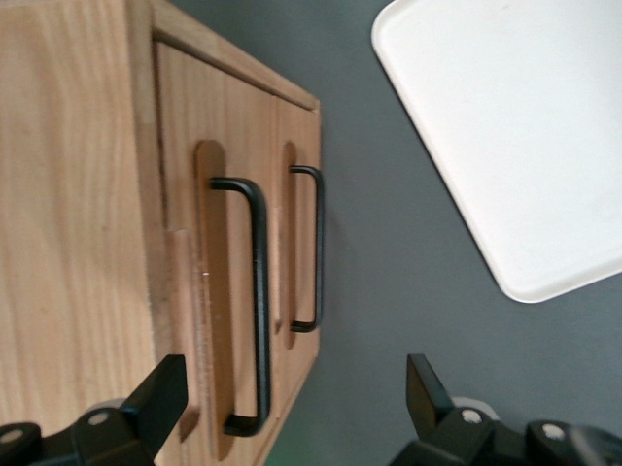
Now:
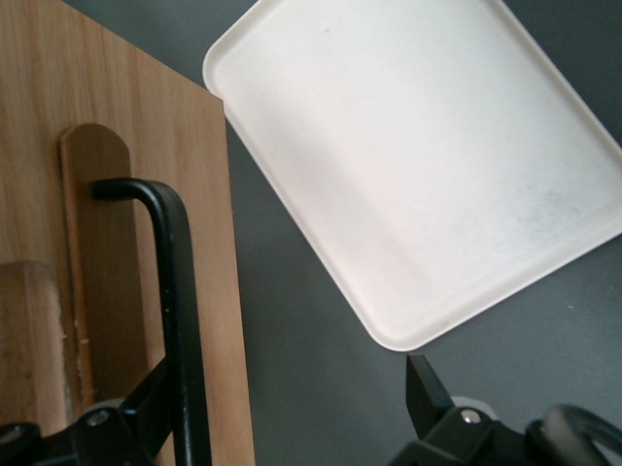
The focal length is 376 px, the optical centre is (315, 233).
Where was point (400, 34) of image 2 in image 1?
[582, 19]
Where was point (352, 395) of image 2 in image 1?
[471, 334]
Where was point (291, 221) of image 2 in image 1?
[439, 184]
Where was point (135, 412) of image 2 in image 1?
on the gripper
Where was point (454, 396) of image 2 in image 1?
[562, 341]
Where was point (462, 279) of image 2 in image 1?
[590, 248]
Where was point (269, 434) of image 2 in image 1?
[389, 361]
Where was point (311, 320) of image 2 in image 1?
[444, 271]
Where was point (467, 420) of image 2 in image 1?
on the gripper
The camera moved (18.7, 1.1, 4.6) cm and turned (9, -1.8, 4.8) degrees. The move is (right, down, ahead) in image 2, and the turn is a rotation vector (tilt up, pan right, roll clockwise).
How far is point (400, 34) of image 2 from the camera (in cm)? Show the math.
Match in image 1: (582, 19)
Lens distortion: small
Corrected for the turn = (582, 19) rotated by (-9, 1.8, -4.8) degrees = (563, 68)
Disparity in x = 563 - 400 = 163 px
Pixels from centre = 563 - 315 = 248 px
Depth = (focal length * move right - pixels from centre * move ahead) / disparity = (376 * 18.7 - 248 * 4.6) / 163 = (7031.2 - 1140.8) / 163 = 5890.4 / 163 = 36.1 cm
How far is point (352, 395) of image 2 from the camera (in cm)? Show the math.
Match in image 1: (471, 334)
Lens distortion: small
Corrected for the turn = (471, 334) rotated by (-9, 1.8, -4.8) degrees = (505, 387)
Disparity in x = 505 - 352 = 153 px
Pixels from centre = 505 - 315 = 190 px
Depth = (focal length * move right - pixels from centre * move ahead) / disparity = (376 * 18.7 - 190 * 4.6) / 153 = (7031.2 - 874) / 153 = 6157.2 / 153 = 40.2 cm
